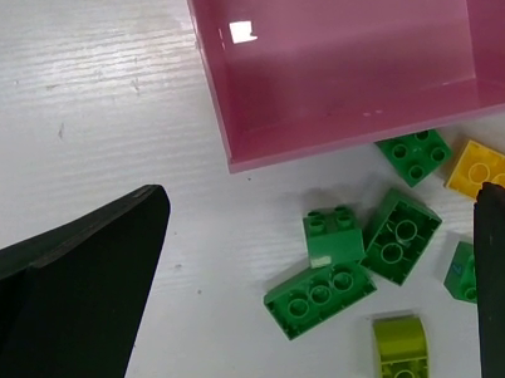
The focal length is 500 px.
**Going by the photo, to move the lime slope brick at pixel column 402, row 353 to where the yellow brick at pixel column 481, row 165 is, would you go right or left?**
right

**To land on the lime slope brick at pixel column 402, row 353, should the dark green lego at pixel column 413, row 155 move up or down on screen?**
down

**Is the dark green lego at pixel column 413, row 155 farther right than the robot hand? Write 1 for yes and 0 for no.**
1

**Hey, in this wrist-cam shot, is the lime slope brick at pixel column 402, row 353 down or up from the yellow brick at pixel column 481, row 165?**
down

